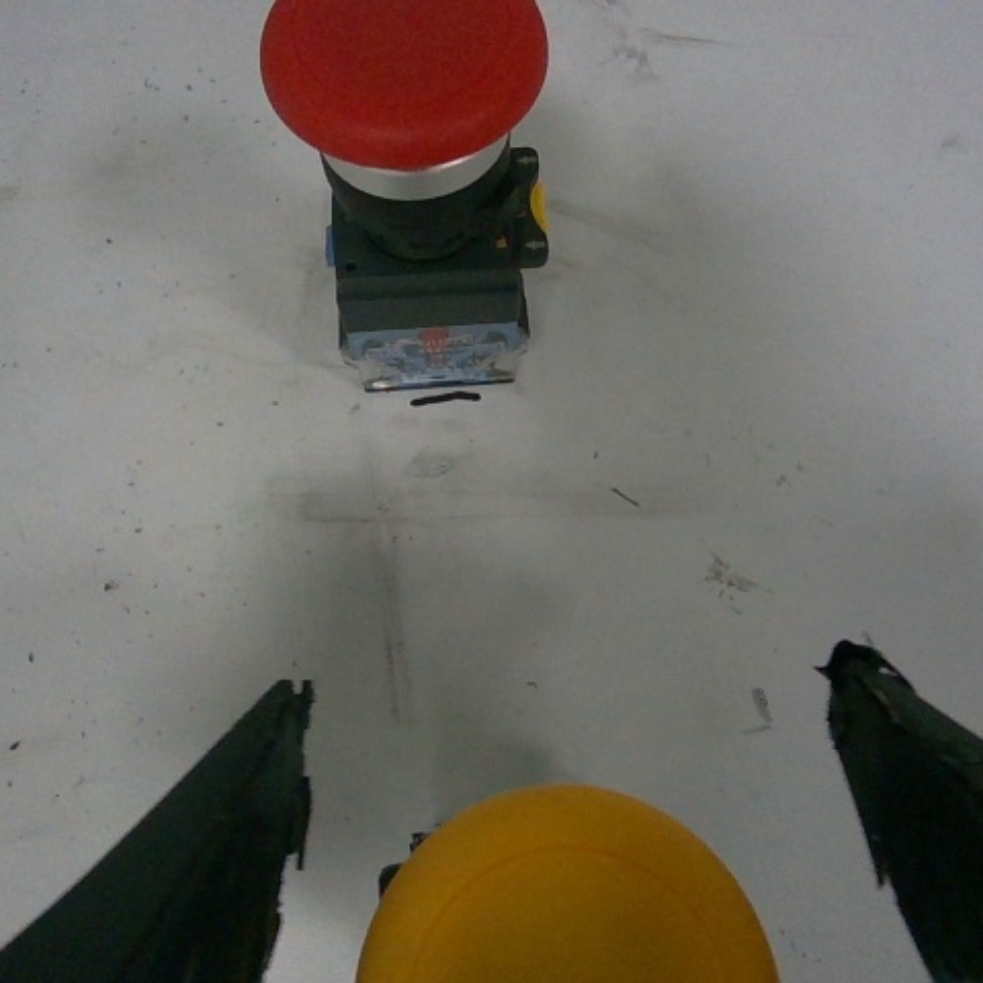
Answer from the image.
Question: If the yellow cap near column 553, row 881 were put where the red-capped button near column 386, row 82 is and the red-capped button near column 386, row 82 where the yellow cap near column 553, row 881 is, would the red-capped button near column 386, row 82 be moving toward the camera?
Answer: Yes

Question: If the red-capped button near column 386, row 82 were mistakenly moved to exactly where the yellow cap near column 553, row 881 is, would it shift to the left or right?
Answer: Right

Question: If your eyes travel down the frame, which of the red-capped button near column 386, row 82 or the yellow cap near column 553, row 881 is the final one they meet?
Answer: The yellow cap

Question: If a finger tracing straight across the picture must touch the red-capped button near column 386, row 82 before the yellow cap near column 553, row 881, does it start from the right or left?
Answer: Left

